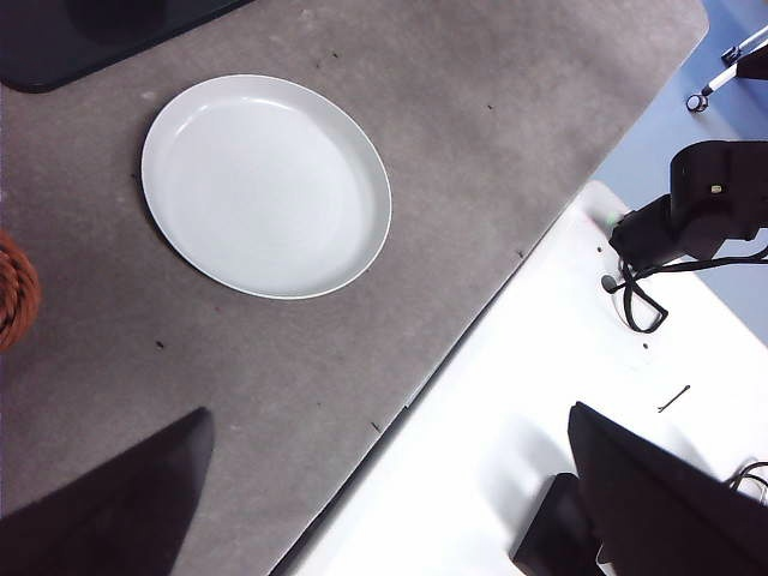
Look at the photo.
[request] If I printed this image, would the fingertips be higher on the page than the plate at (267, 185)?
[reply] no
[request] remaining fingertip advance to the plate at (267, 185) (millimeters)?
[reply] 318
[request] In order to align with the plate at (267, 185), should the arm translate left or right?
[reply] left
